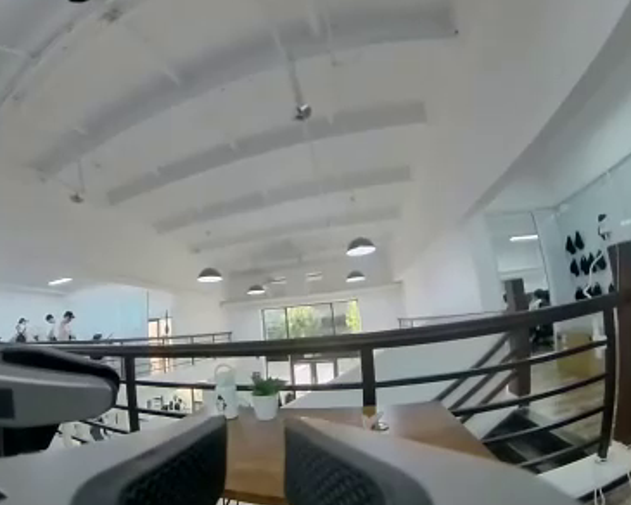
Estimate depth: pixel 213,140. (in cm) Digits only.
367.5
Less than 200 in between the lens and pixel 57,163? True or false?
true
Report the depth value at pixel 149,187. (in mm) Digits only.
4108
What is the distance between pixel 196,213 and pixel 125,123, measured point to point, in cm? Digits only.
298.5
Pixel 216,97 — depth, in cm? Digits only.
292.1
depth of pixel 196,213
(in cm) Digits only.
548.2
